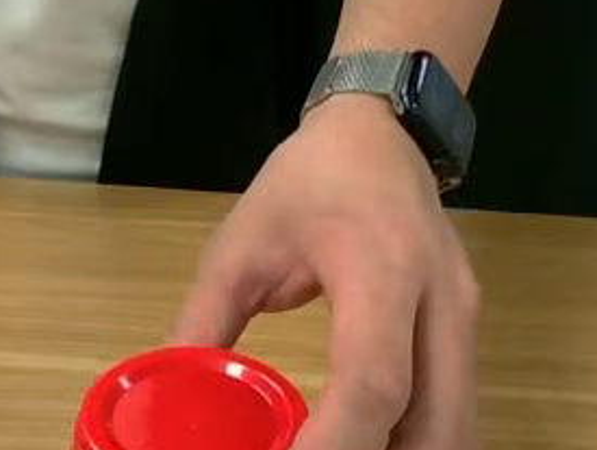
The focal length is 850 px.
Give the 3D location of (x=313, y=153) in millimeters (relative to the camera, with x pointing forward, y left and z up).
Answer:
(253, -4, 22)

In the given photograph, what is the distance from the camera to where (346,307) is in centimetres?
22.0

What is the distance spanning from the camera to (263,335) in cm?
47.3

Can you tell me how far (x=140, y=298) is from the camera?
493mm

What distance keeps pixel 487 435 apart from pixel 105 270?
24.4cm

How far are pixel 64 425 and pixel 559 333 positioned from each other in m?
0.285

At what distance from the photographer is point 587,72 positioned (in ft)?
2.686

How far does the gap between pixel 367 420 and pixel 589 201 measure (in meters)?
0.743

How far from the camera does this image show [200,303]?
0.796 ft

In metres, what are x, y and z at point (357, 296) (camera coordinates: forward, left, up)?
(0.220, -0.015, -0.018)

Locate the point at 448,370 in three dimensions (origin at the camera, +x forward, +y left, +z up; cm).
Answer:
(22.3, -3.8, -3.7)

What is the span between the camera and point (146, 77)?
2.007 ft

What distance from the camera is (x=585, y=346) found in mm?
495

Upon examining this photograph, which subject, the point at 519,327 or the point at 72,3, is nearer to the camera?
the point at 519,327

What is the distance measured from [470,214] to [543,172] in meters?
0.247

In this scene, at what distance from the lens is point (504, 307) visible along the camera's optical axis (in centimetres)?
52.5

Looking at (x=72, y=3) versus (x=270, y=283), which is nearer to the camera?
(x=270, y=283)

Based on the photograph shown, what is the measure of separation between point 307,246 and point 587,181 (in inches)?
27.32

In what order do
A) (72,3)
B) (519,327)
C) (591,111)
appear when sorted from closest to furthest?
(519,327), (72,3), (591,111)

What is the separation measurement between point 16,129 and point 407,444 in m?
0.510

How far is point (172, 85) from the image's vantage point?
0.617 meters

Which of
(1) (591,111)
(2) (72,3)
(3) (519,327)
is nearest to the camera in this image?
(3) (519,327)

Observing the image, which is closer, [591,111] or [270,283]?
[270,283]
